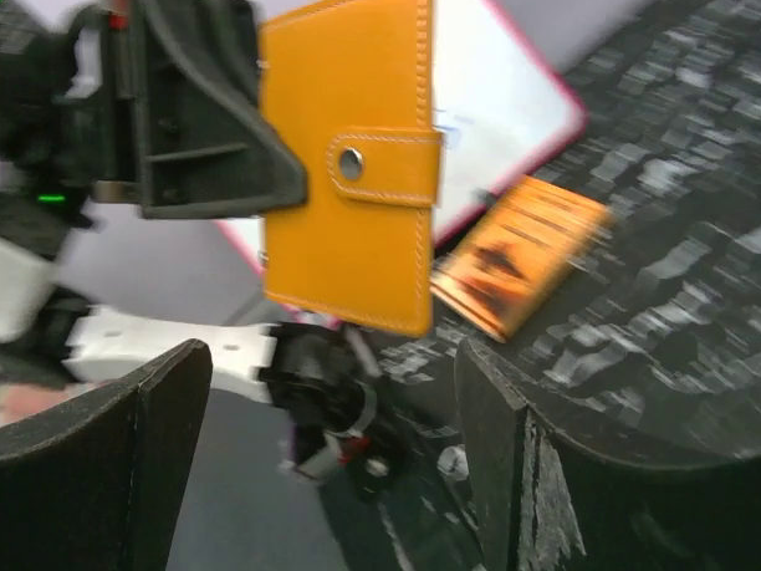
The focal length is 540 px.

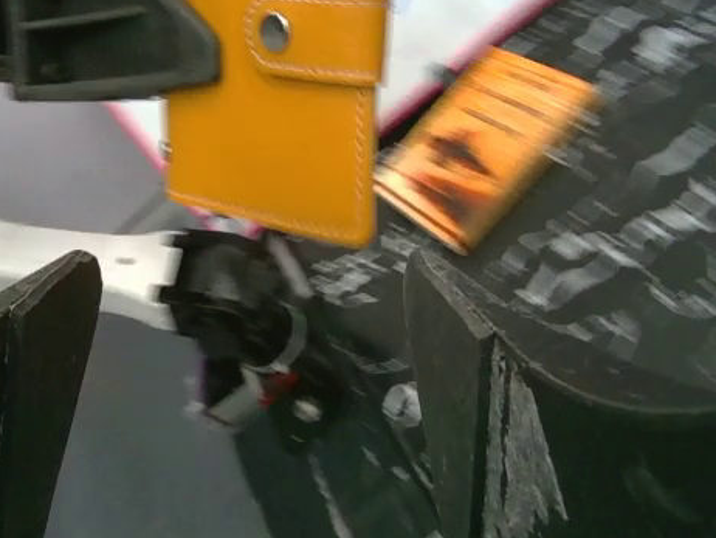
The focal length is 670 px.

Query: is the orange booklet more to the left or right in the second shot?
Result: right
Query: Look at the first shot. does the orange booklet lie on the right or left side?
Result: right
